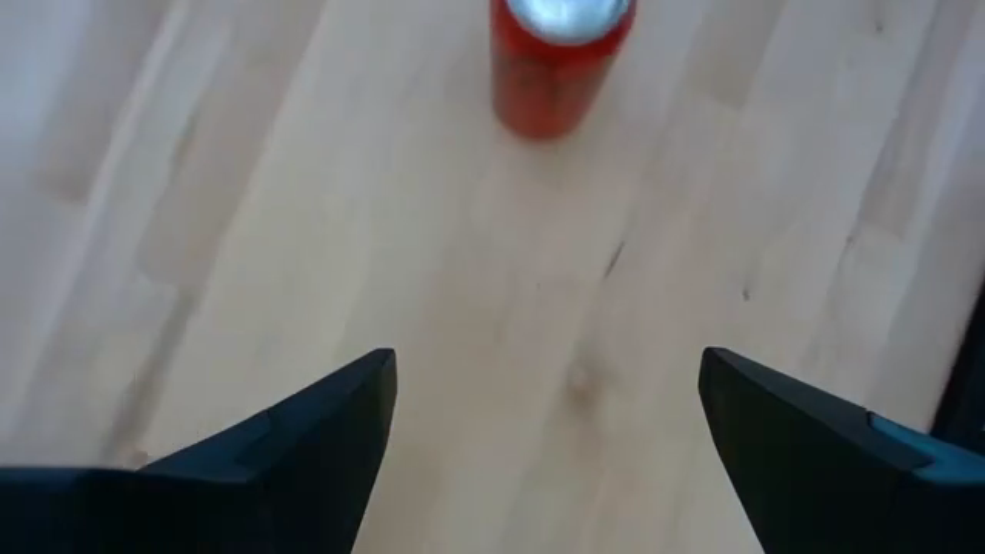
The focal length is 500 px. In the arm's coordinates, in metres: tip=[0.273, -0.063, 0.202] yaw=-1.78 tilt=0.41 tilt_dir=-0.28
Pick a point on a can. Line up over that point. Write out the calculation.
Can: at (559, 37)
Going straight down, the gripper lands at: (505, 333)
Error right in the picture ≈ 0.018 m
Error up in the picture ≈ 0.124 m
Picture right, in the arm's axes = (cos(yaw), sin(yaw)) = (cos(-1.78), sin(-1.78)) = (-0.208, -0.978)
Picture up, in the arm's axes = (-sin(yaw), cos(yaw)) = (0.978, -0.208)
Move = error right * picture right + error up * picture up = 0.018 * (-0.208, -0.978) + 0.124 * (0.978, -0.208) = (0.118, -0.043) m
Target = tip + move = (0.273, -0.063) + (0.118, -0.043) = (0.391, -0.106) m
Distance to move = sqrt(0.118^2 + (-0.043)^2) = 0.126 m
Lined up already (within 0.02 m)? 0.126 >= 0.02, so no
